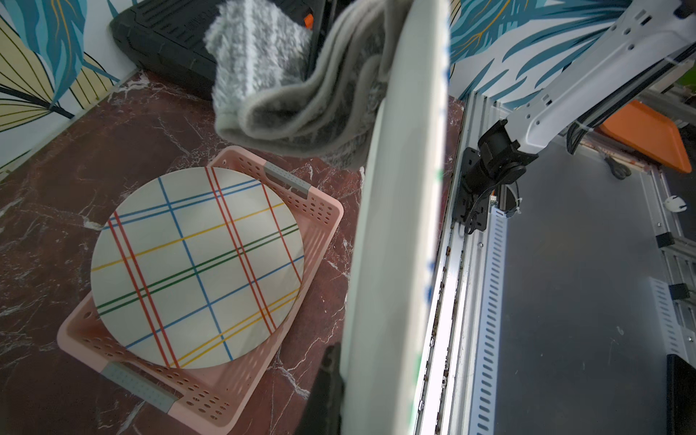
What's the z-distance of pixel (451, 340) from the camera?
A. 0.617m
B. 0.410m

B.

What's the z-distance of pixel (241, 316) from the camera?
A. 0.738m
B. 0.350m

B.

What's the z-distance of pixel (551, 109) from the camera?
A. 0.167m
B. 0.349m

B.

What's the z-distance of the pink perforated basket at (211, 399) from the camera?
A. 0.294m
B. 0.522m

A.

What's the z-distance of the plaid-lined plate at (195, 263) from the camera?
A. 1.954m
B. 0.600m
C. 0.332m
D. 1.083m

C.

